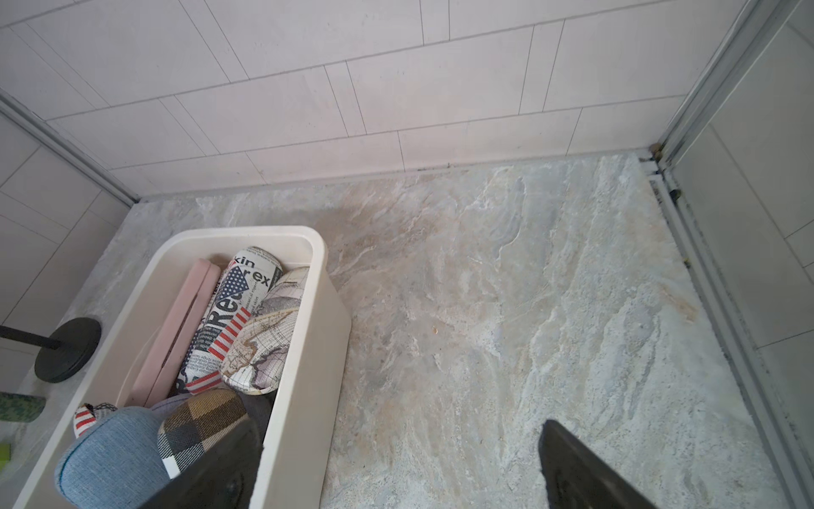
Question: Side offset from my fingertips to the pink case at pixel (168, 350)? No need to be exact.
Answer: Left by 259 mm.

Question: Estimate how much forward motion is left before the fingertips draw level with the pink case. No need to be exact.
Answer: 187 mm.

